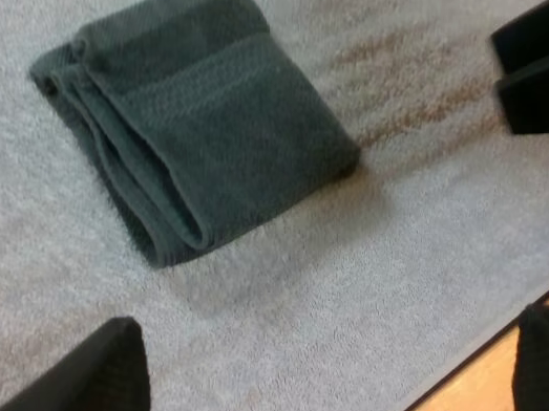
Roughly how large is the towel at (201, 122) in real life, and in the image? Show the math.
True span: about 15.6 cm
Edge pixels: (129, 8), (263, 221)
Apparent span = sqrt((263 - 129)^2 + (221 - 8)^2) = 252 px
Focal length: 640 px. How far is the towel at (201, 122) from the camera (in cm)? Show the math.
Depth = focal length * true span / apparent span = 640 * 15.6 / 252 = 39.6 cm
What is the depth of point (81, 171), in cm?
37.0
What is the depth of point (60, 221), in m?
0.358
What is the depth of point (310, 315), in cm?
40.3
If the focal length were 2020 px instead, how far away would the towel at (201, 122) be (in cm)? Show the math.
Depth = focal length * true span / apparent span = 2020 * 15.6 / 252 = 125.0 cm
